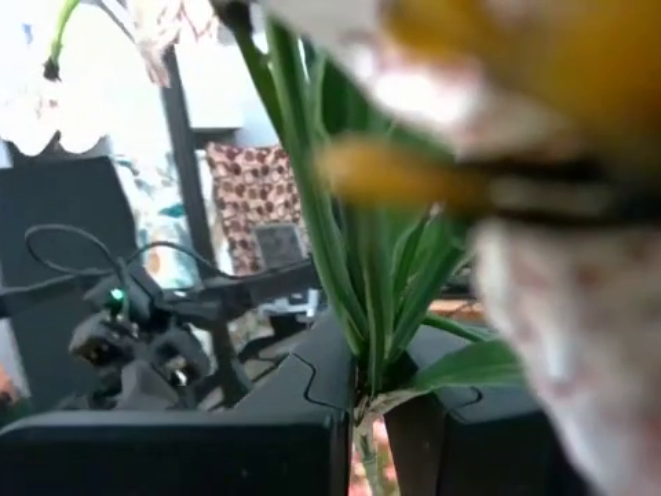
Input: What distance separates the spot at pixel (413, 284) from the camera in inches? Format: JSON
Output: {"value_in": 3.0}
Input: Work out how far the spot at pixel (601, 256) is from the camera's viewpoint. Use inches. Format: JSON
Output: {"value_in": 1.9}
Input: So how far away from us is the spot at pixel (248, 431) in this picture in inches? Format: JSON
Output: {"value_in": 1.4}
Input: Work out how far the spot at pixel (384, 386) is from the camera's viewpoint. Use inches. Format: JSON
Output: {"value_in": 3.0}
Input: Is the gap between the camera and the spot at pixel (562, 250) smaller than 4.3 inches? Format: JSON
Output: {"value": true}
Input: Let me know the depth of the spot at pixel (373, 358). Use inches. Format: JSON
Output: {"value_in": 3.0}
Input: Work out how far the spot at pixel (482, 371) is from the spot at pixel (601, 256). Use inches. Format: JSON
Output: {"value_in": 1.0}
Input: How much distance separates the camera from the spot at pixel (482, 371) in inches? Format: JSON
Output: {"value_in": 2.6}
